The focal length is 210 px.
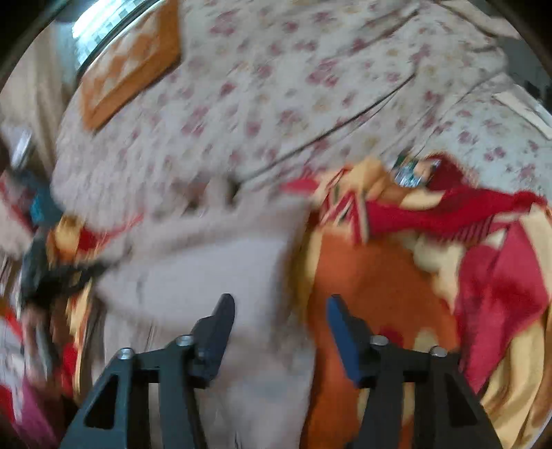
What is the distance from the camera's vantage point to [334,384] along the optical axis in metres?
0.151

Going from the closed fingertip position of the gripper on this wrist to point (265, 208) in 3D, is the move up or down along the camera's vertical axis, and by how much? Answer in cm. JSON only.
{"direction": "up", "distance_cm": 7.9}

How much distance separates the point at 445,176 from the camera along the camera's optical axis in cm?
21.3

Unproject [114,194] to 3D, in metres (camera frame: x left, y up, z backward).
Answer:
(0.467, 0.139, -0.464)

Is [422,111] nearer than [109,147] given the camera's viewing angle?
Yes

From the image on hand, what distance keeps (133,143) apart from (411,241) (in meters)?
0.589

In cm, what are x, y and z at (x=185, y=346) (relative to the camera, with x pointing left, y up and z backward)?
(3.6, -4.0, -7.0)

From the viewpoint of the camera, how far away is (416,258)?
0.198 m

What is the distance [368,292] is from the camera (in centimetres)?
19.6

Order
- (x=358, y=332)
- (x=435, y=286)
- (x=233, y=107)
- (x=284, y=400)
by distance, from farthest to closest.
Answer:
(x=233, y=107), (x=435, y=286), (x=284, y=400), (x=358, y=332)

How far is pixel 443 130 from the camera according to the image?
23.3 centimetres

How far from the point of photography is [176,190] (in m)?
0.384

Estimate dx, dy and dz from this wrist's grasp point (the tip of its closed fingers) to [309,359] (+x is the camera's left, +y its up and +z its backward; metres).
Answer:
(-0.026, -0.062, -0.032)

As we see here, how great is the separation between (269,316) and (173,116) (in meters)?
0.425

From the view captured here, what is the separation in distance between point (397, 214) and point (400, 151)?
0.147m

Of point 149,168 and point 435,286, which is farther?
point 149,168

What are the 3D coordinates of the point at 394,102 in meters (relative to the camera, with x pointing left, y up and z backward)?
(-0.188, 0.228, -0.250)

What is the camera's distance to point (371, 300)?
190 mm

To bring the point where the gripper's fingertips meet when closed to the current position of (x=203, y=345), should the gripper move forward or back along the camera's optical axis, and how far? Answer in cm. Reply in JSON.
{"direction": "back", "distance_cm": 5.7}

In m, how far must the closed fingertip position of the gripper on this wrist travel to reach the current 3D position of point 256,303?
0.069

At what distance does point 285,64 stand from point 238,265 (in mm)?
348

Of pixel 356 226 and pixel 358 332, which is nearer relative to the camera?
pixel 358 332

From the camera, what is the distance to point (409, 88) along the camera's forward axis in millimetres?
229

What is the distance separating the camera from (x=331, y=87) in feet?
0.894

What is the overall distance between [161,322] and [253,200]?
198mm

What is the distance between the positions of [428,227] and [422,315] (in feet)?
0.343

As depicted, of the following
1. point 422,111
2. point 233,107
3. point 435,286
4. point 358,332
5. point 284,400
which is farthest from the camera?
point 233,107
